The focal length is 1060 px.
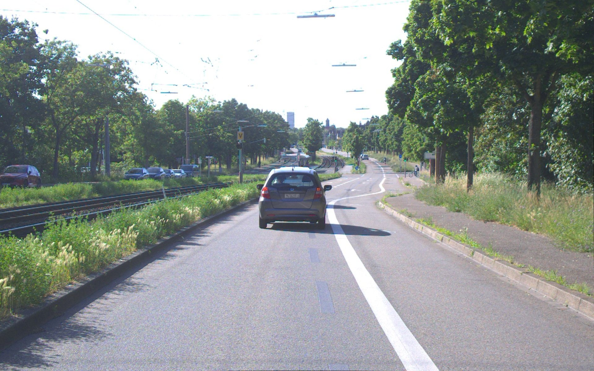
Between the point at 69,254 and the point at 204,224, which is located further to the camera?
the point at 204,224

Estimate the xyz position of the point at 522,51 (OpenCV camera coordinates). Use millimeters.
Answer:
(5432, -3088, 25268)

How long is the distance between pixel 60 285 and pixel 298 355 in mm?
3679

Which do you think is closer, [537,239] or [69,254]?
[69,254]

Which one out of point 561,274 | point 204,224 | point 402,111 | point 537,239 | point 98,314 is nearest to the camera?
point 98,314

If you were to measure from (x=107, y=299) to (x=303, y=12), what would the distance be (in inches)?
1325

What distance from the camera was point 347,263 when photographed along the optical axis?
16.9 m

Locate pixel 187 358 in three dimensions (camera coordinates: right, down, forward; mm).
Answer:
(-860, 1402, 8459)

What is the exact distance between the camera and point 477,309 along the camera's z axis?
11595 millimetres

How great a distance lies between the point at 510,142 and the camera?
62.2 meters

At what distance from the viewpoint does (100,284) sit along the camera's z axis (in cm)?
1267

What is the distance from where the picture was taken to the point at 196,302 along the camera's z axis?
11949mm

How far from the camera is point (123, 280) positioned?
1401 cm

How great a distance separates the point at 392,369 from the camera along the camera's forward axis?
8082mm

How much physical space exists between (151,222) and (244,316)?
27.3 feet

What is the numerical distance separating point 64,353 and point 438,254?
1128 centimetres

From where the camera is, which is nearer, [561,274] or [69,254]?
[69,254]

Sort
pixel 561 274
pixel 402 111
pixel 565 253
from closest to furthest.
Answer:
pixel 561 274
pixel 565 253
pixel 402 111

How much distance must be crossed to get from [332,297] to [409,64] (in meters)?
41.0

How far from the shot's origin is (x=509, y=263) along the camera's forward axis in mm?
16132

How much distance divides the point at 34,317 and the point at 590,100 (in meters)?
28.9

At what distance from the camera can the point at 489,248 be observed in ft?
61.7

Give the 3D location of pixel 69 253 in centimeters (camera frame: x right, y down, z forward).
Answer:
(-262, 83, 1232)
